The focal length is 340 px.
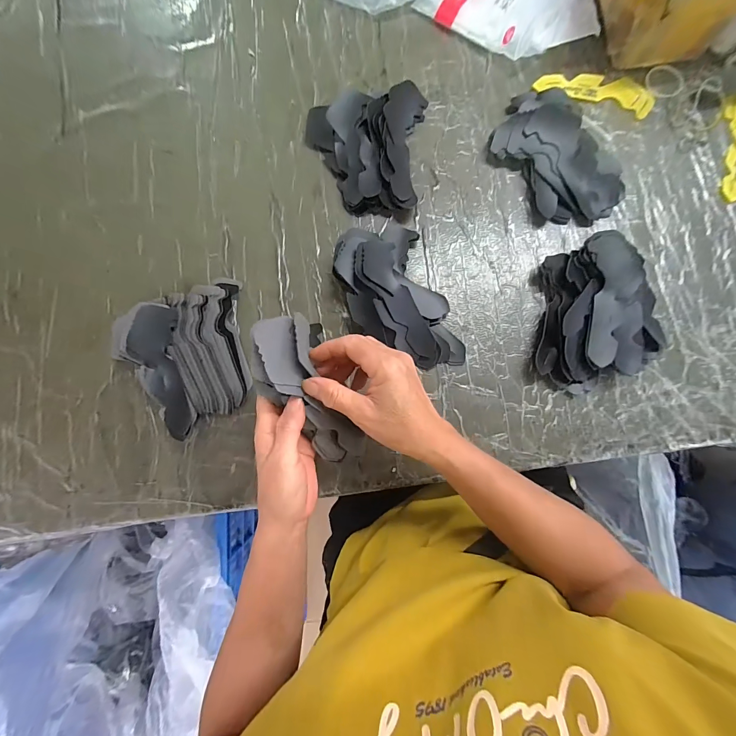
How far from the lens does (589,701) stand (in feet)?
0.548

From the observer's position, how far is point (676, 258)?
0.404 m

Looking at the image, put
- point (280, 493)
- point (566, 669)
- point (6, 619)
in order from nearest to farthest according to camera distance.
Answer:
point (566, 669)
point (280, 493)
point (6, 619)

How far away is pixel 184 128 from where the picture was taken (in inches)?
17.63

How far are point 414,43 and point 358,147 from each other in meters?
0.180

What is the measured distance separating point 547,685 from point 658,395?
0.336m

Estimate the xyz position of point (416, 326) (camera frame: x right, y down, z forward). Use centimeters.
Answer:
(5.5, -4.7, 38.8)

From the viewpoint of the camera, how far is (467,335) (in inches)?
15.99

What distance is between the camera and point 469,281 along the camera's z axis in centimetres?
41.5

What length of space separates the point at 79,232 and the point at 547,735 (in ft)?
2.078

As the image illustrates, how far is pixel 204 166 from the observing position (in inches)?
17.47

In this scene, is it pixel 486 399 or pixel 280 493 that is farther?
pixel 486 399

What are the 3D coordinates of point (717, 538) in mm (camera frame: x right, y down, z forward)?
(787, 385, 769)

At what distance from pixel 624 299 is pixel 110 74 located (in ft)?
2.319

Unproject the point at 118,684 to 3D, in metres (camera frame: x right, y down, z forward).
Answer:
(-0.476, 0.603, 0.650)

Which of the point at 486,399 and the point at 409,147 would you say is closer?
the point at 486,399

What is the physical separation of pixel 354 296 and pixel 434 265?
0.113 meters

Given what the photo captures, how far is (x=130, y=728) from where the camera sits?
0.593 metres

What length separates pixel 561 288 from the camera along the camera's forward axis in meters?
0.395

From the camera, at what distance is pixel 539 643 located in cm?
20.4

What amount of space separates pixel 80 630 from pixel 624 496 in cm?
95.8

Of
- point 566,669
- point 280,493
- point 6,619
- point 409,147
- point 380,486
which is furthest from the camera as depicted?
point 6,619
